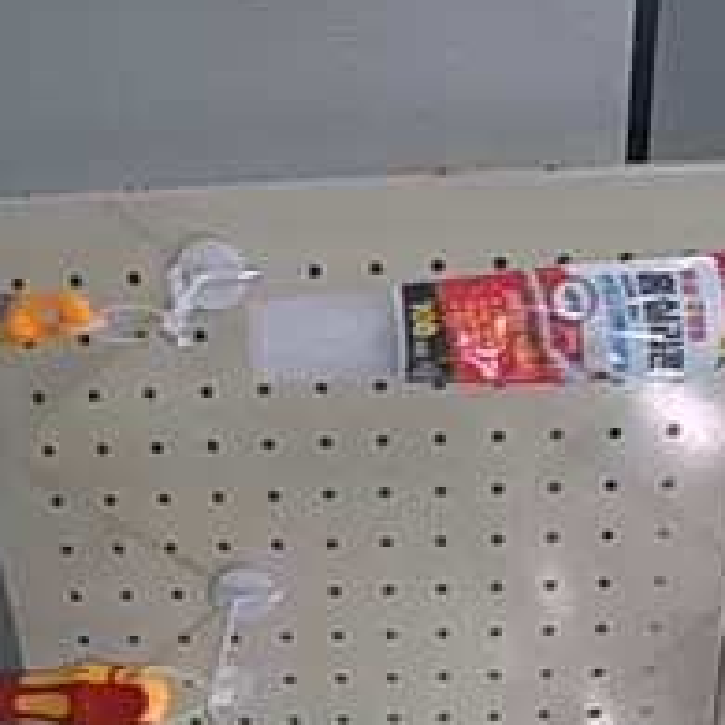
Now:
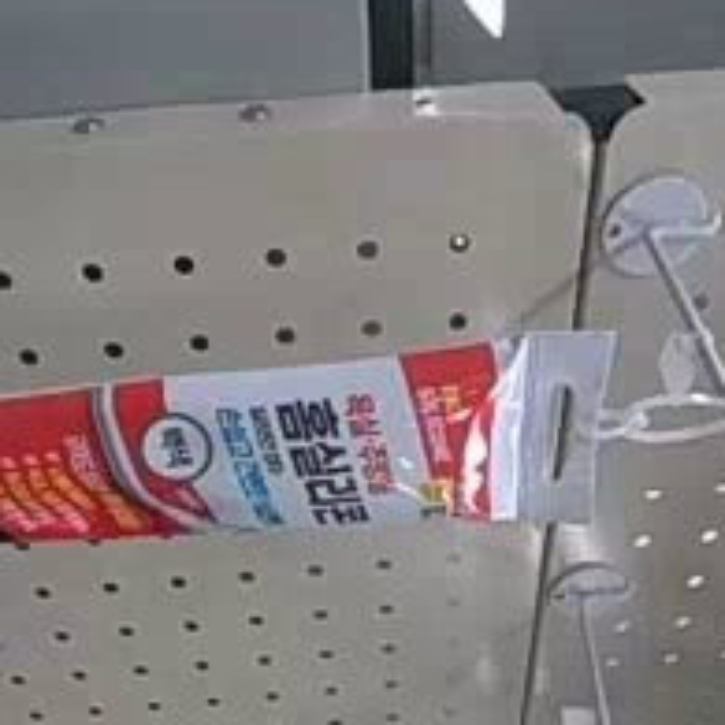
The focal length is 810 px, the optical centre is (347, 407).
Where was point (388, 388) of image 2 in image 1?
[705, 265]
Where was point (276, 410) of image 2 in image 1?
[637, 277]
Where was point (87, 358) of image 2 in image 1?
hidden
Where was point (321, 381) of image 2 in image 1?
[662, 263]
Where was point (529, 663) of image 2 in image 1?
[721, 657]
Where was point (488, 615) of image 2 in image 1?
[689, 598]
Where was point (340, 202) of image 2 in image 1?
[611, 223]
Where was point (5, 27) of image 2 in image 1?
[397, 114]
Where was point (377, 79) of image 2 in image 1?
[629, 158]
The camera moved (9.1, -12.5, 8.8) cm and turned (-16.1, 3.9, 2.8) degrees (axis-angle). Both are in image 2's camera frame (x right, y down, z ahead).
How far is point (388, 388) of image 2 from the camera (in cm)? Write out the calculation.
Match in image 1: (705, 265)
Lens distortion: small
Without the rotation = (705, 265) rotated by (16.1, -3.9, -2.8) degrees = (658, 1)
Parallax in y = 1 - 388 = -387 px
Pixels from centre = 1 - 407 = -406 px
Depth = (focal length · move down - pixels from centre · move ahead) / parallax = (810 · (-12.5) - (-406) · 8.8) / (-387) = (-10125 - (-3572.8)) / (-387) = -6552.2 / (-387) = 16.9 cm
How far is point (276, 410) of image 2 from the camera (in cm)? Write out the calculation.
Match in image 1: (637, 277)
Lens distortion: small
Without the rotation = (637, 277) rotated by (16.1, -3.9, -2.8) degrees = (587, 17)
Parallax in y = 17 - 410 = -393 px
Pixels from centre = 17 - 407 = -390 px
Depth = (focal length · move down - pixels from centre · move ahead) / parallax = (810 · (-12.5) - (-390) · 8.8) / (-393) = (-10125 - (-3432)) / (-393) = -6693 / (-393) = 17.0 cm
